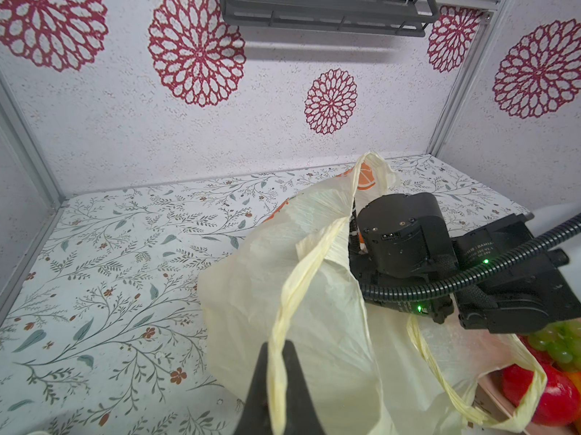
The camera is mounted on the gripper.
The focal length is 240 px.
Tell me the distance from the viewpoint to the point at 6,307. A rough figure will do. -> ~335mm
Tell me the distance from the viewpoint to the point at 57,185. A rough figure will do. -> ~556mm
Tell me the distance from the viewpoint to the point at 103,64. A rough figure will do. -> ~468mm
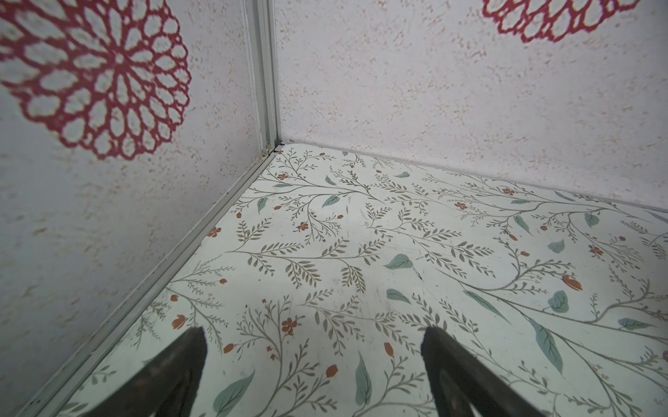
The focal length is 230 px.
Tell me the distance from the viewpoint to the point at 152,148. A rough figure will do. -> ~253mm
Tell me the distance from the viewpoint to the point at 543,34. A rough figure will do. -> ~287mm
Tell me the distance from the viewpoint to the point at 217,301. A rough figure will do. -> ~211mm
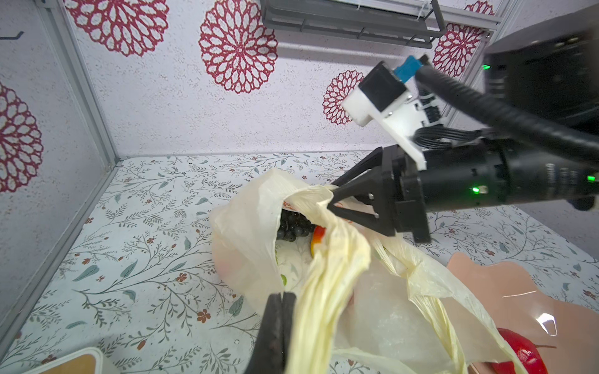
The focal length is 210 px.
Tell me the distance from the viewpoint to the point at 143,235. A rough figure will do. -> ~403mm
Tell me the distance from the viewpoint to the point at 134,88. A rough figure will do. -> ~540mm
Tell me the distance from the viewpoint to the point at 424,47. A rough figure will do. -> ~622mm
